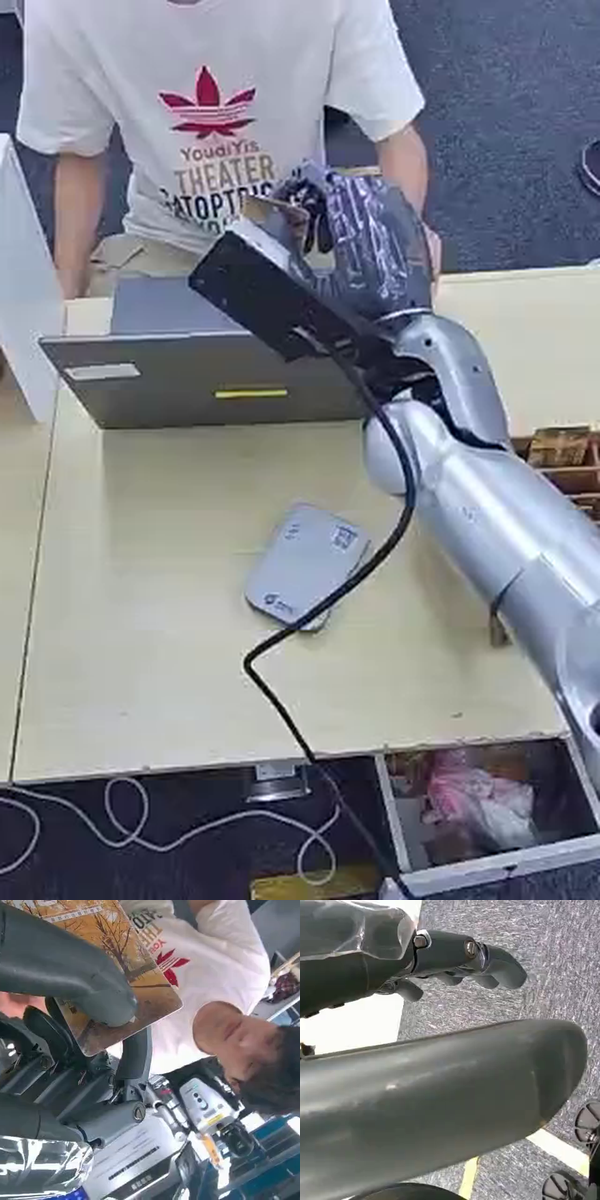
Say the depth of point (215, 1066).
6.7 ft.
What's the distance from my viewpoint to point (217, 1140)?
6.3 ft.
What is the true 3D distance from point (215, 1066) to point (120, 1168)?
20.2 ft.
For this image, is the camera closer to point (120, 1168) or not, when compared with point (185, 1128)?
No.
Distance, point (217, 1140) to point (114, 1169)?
20.0 ft.
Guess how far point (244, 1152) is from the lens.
6.3 ft.
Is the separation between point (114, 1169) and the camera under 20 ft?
No.
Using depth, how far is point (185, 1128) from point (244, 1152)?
1.4 ft.
